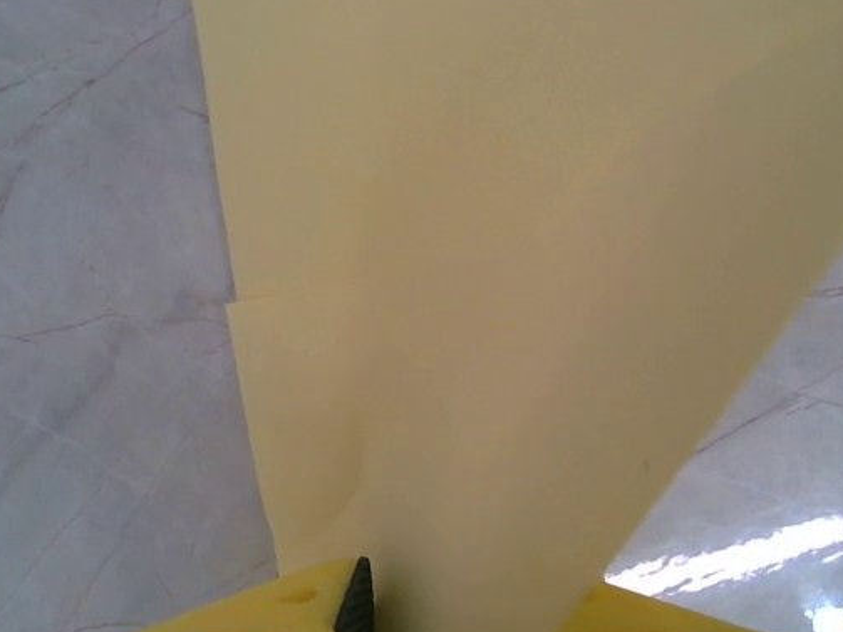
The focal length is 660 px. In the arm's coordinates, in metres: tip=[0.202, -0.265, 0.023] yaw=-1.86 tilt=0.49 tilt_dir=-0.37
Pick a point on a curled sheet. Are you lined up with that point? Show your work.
Curled sheet: pixel (542, 183)
Where the gripper would land: (431, 594)
Offset right in the image ≈ 0.018 m
Offset up in the image ≈ 0.060 m
Image right, in the arm's axes = (cos(yaw), sin(yaw)) = (cos(-1.86), sin(-1.86)) = (-0.285, -0.958)
Image up, in the arm's axes = (-sin(yaw), cos(yaw)) = (0.958, -0.285)
Move = offset right × image right + offset up × image up = 0.018 × (-0.285, -0.958) + 0.060 × (0.958, -0.285) = (0.052, -0.034) m
Target = tip + move = (0.202, -0.265) + (0.052, -0.034) = (0.254, -0.299) m
Distance to move = √(0.052² + (-0.034)²) = 0.062 m
Lined up (within 0.02 m)? 0.062 ≥ 0.02, so no
